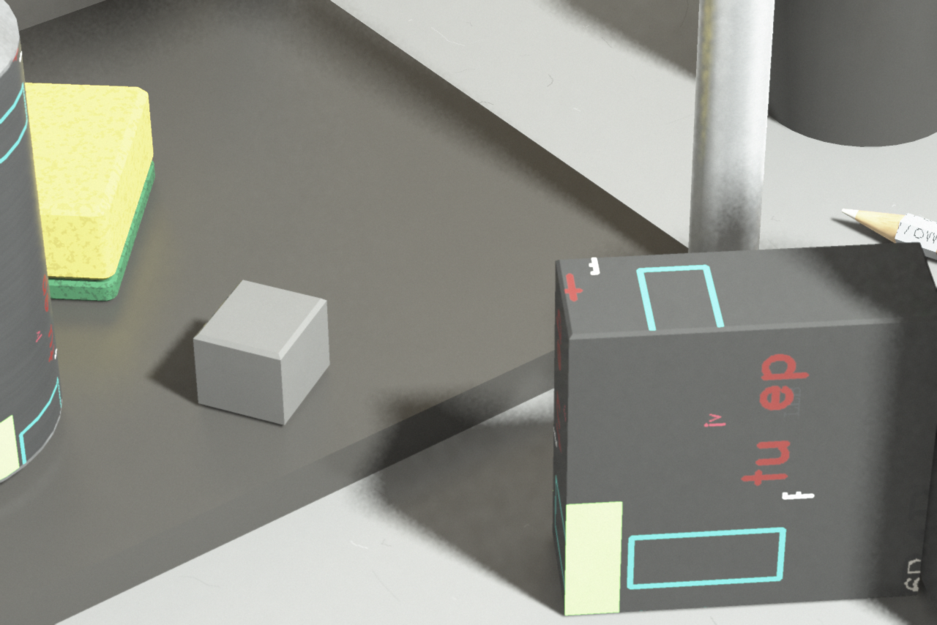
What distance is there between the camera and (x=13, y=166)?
2.046 ft

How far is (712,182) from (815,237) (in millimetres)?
69

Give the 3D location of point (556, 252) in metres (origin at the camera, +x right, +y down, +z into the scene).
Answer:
(0.023, -0.016, 0.738)

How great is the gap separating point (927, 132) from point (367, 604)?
0.249m

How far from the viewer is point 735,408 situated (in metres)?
0.610

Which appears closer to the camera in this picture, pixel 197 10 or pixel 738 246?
pixel 738 246

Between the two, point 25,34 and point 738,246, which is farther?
point 25,34

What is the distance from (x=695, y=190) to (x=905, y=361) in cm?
11.9

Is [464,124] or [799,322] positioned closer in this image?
[799,322]

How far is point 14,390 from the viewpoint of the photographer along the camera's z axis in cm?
64.9

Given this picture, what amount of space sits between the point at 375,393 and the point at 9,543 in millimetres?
99

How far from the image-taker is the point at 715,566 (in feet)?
2.087

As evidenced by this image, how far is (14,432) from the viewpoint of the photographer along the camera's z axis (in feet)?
2.147

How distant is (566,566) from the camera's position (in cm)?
63.3

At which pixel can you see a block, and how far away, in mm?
(262,352), 669 mm

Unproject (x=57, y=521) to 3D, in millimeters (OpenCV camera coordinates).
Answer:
(-95, 48, 652)

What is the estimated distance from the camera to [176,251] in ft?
2.428

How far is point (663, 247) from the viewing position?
74.0cm
